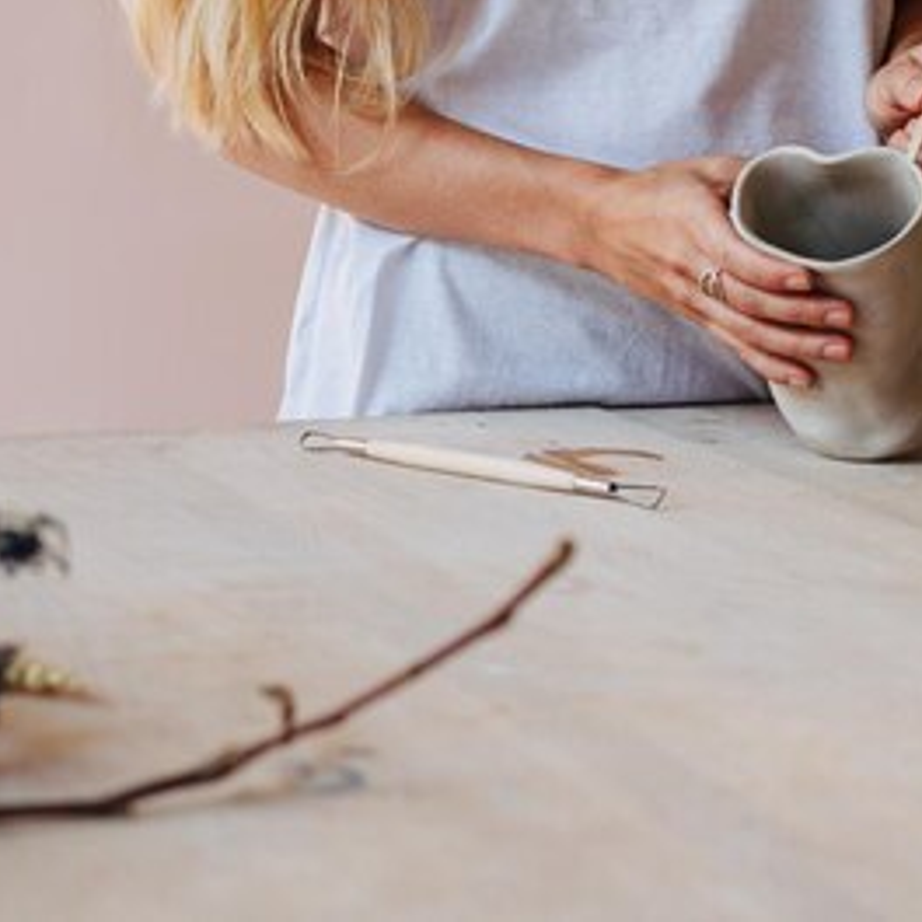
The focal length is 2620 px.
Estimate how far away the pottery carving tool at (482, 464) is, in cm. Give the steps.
Edges: (302, 432), (665, 491)
True span parallel to the image plane ≈ 17.3 cm
Span in the image = √((665 - 302)² + (491 - 432)²) = 368 px
Depth = focal length · true span / span in the image = 2620 · 17.3 / 368 = 123.2 cm
